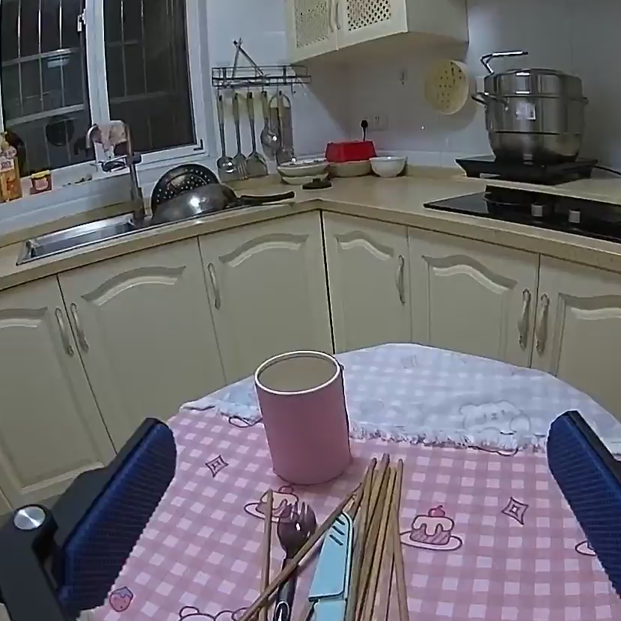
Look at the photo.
Which thirds line could the steel pot located at x=532, y=108 reach without crossing the centre of the frame: right or left?
=> right
Which side edge of the image, right or left, would the steel pot located at x=532, y=108 reach first if pushed sideways along the shortest route out?
=> right
